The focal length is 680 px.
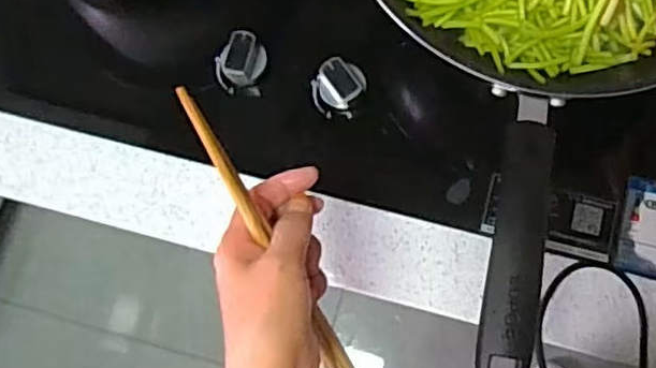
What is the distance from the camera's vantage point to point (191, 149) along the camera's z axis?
86.6 centimetres

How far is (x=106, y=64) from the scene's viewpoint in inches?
32.68

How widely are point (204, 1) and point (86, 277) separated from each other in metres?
0.87

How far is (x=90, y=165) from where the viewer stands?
636mm

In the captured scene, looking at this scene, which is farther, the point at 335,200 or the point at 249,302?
the point at 335,200

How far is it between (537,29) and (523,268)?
200 millimetres

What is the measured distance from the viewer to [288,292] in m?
0.38

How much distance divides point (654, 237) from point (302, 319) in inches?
13.00

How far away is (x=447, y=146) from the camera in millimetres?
752

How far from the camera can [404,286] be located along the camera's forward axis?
22.75 inches

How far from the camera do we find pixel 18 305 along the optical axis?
145.0cm

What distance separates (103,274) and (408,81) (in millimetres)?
974

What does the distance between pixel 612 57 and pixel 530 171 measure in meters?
0.15

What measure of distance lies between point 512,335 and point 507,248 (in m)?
0.05

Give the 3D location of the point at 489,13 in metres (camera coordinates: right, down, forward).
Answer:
(0.125, -0.132, 0.503)

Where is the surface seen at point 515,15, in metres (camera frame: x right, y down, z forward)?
(0.144, -0.129, 0.496)

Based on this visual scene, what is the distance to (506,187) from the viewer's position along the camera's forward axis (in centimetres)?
40.4

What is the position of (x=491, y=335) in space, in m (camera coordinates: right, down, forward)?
(0.093, 0.085, 0.383)

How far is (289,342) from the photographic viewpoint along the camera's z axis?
0.37 meters
